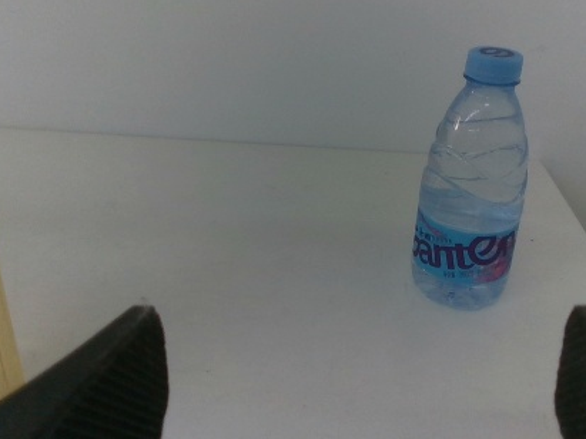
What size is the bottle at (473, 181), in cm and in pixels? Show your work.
Real size ≈ 16.2 cm
Edge pixels: (456, 308), (492, 47)
Size in the image = sqrt((492 - 456)^2 + (308 - 47)^2) = 263 px
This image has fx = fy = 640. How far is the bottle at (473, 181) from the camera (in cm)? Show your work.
Distance from the camera = focal length * real size / size in the image = 640 * 16.2 / 263 = 39.4 cm
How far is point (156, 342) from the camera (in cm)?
11.0
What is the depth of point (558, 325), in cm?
40.2
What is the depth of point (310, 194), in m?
0.543
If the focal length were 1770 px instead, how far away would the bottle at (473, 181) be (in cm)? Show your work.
Distance from the camera = focal length * real size / size in the image = 1770 * 16.2 / 263 = 109.0 cm
